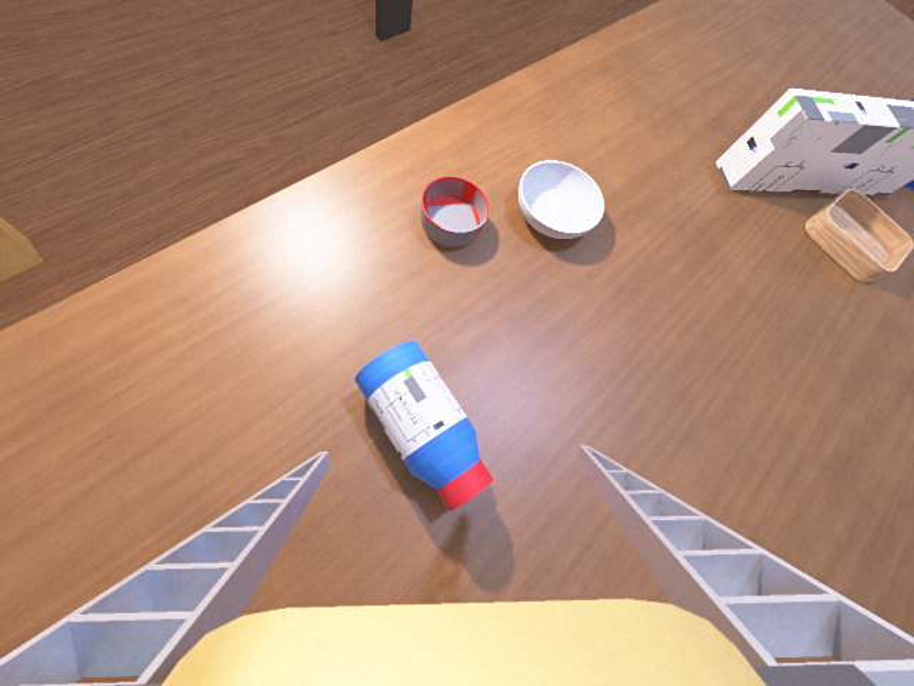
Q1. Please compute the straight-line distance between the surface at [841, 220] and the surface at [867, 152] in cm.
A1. approx. 6.5 centimeters

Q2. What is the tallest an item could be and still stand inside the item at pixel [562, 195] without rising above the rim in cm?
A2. approx. 1.9 centimeters

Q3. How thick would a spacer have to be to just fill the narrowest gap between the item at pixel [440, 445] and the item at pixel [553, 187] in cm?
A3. approx. 13.9 centimeters

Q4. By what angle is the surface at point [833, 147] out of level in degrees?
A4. approx. 90°

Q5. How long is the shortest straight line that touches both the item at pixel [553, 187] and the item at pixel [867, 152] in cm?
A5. approx. 15.9 centimeters

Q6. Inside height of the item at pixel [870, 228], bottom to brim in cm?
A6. approx. 1.9 centimeters

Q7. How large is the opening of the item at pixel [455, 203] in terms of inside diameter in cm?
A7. approx. 4.9 centimeters

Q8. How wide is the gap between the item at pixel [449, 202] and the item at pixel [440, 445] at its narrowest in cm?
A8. approx. 9.1 centimeters

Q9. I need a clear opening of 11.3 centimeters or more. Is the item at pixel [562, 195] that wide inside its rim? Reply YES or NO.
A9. NO

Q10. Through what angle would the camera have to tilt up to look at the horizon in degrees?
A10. approx. 66°

